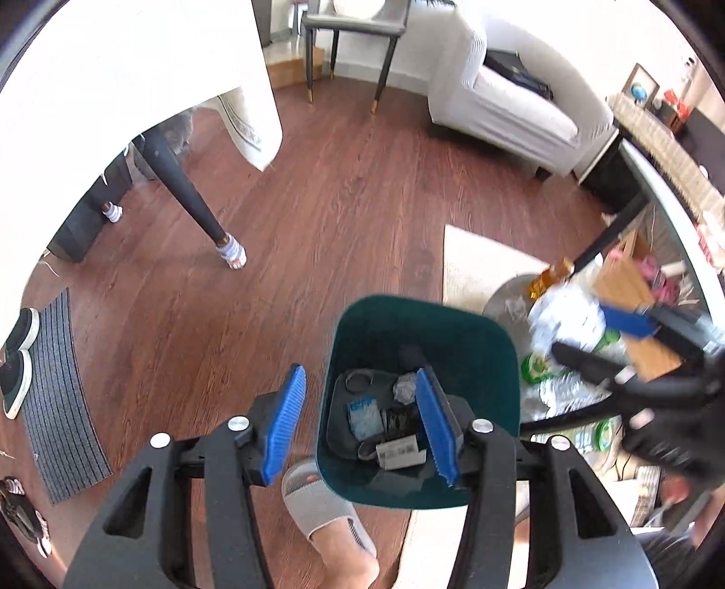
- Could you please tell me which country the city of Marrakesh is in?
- Morocco
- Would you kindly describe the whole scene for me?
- This is a cluttered living space seen from above, with robotic grippers reaching in from the bottom and the right. A dark bin with a few small items in it stands on the wooden floor, near someone's foot and a group of bottles. Chairs, a cloth-covered table and some shoes are visible around the room.
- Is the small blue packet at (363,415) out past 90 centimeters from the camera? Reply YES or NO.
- NO
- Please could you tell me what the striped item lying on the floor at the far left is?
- A grey floor mat
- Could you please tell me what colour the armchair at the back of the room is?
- The armchair is a pale whitish grey.
